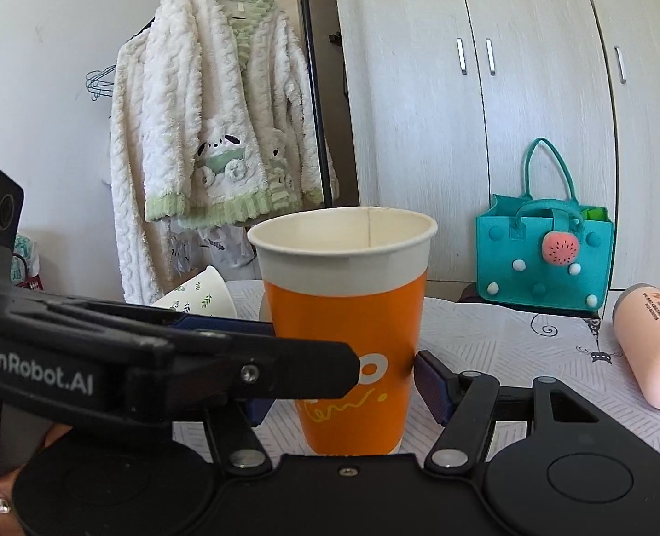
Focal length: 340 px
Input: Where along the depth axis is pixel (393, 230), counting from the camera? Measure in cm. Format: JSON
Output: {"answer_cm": 16.7}
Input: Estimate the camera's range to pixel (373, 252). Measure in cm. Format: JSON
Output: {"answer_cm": 10.8}
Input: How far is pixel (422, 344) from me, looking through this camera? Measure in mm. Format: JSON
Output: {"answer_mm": 283}
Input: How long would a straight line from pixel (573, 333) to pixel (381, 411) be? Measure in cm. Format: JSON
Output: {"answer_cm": 23.1}
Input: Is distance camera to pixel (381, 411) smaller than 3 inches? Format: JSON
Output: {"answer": false}
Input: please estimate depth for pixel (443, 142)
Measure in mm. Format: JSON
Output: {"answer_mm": 770}
